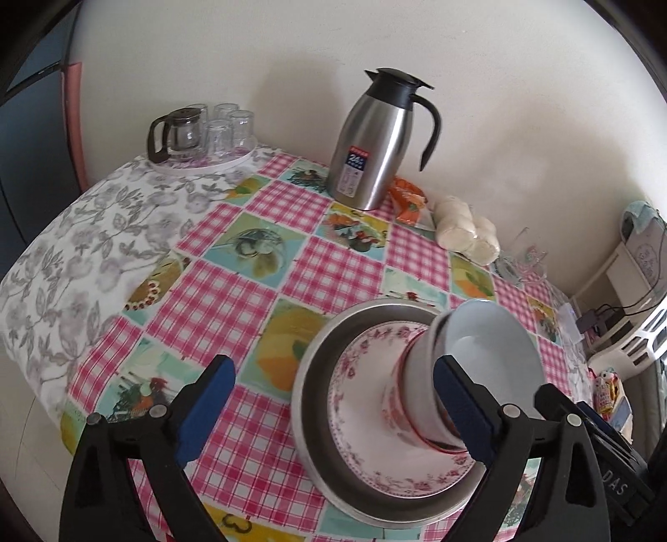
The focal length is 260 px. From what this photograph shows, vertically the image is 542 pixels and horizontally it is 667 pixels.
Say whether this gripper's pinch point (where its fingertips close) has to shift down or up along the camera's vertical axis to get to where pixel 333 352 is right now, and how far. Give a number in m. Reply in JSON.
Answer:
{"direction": "down", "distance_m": 0.022}

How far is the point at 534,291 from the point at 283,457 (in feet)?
2.113

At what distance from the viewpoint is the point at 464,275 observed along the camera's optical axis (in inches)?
17.18

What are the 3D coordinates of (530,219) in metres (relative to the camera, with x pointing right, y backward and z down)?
(0.523, -0.512, -0.178)

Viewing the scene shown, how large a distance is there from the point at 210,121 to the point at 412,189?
45.5 cm

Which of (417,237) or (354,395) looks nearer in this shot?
(354,395)

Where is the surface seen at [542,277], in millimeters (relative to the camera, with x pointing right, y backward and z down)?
(441, -402, -20)

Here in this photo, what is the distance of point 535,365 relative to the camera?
15.5 cm

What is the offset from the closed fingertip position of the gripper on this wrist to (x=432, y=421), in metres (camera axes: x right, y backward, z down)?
(0.062, -0.003, 0.048)

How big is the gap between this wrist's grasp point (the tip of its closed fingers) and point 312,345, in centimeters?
8.7

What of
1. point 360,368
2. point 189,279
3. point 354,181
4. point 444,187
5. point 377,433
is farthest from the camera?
point 444,187

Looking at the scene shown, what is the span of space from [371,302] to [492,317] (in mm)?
122

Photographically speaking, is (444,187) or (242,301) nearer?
(242,301)

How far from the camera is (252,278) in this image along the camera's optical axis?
1.034ft

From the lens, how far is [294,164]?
20.69 inches

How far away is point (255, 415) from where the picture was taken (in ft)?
0.716

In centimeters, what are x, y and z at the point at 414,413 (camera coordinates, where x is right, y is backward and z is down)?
(5.6, -15.4, 8.7)

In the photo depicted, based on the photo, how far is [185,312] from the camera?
260 millimetres

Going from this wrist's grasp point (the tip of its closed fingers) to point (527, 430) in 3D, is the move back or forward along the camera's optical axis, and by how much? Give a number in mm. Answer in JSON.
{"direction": "back", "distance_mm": 77}

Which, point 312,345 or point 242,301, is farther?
point 242,301

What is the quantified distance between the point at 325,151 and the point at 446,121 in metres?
0.300

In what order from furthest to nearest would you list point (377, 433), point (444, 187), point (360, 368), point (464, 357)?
point (444, 187) > point (360, 368) > point (377, 433) > point (464, 357)

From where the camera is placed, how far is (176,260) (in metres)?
0.298

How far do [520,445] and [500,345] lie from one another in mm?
152

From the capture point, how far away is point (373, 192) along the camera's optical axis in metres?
0.453

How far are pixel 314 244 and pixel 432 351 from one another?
0.269 m

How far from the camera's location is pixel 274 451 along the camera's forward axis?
0.654ft
